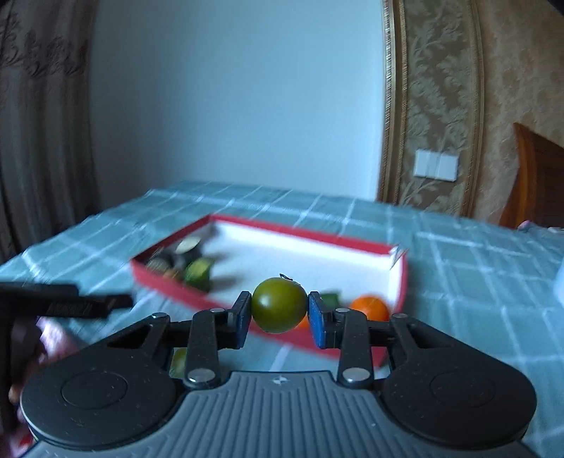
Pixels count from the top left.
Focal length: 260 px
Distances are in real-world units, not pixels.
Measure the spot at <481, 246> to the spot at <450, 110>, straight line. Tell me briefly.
Roughly 55.2 cm.
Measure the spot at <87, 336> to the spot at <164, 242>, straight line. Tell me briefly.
Roughly 17.8 cm.
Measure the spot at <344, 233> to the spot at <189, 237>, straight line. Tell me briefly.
Roughly 27.0 cm.
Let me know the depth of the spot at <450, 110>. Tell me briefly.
Roughly 68.8 cm.
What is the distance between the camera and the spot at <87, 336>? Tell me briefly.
Approximately 21.1 cm.
